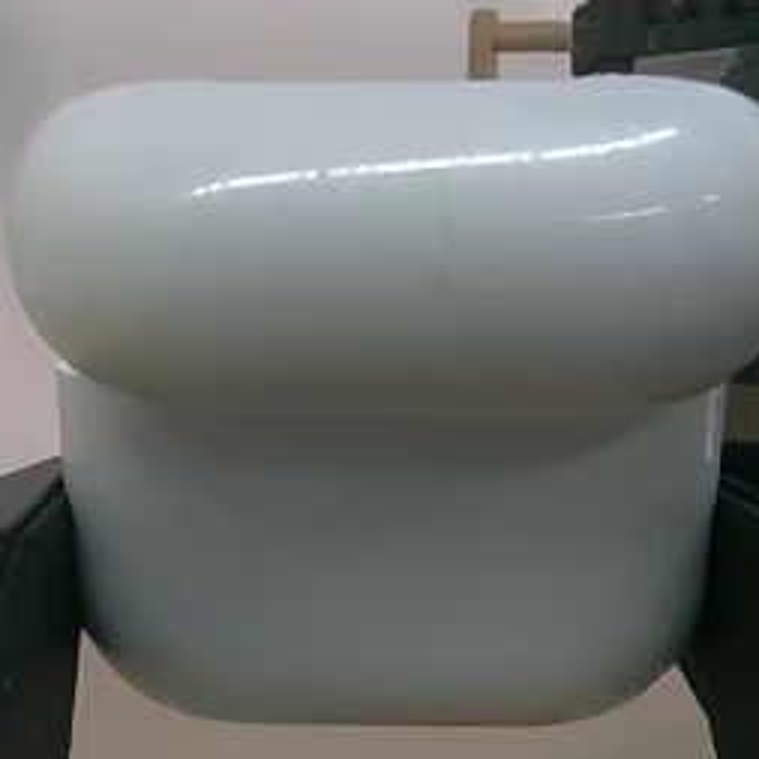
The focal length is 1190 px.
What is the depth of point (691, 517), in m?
0.087
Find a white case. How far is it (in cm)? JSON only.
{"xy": [403, 397], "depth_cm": 7.7}
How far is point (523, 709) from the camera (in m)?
0.091
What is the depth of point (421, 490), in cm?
8.6
